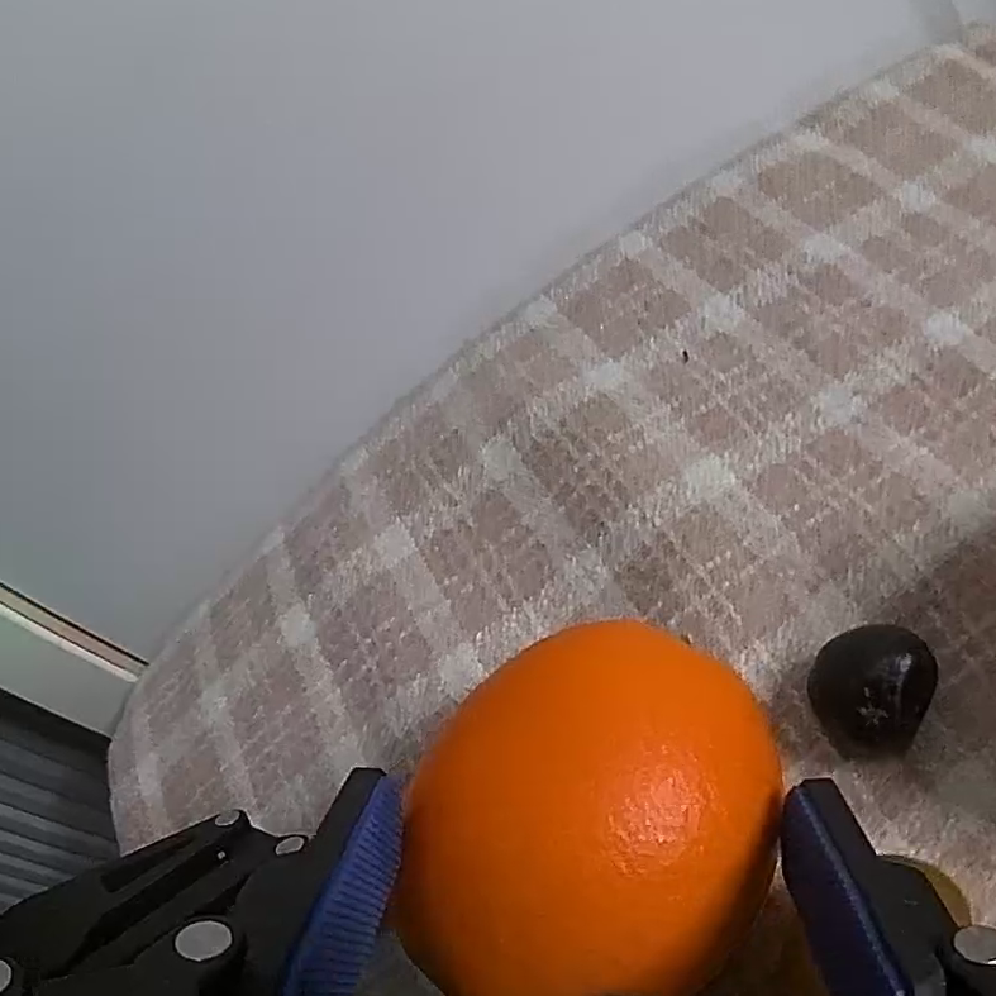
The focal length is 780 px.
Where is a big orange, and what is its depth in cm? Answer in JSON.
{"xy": [590, 818], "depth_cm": 10.2}
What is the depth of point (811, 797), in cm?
10.6
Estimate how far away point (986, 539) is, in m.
0.151
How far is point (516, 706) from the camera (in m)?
0.115
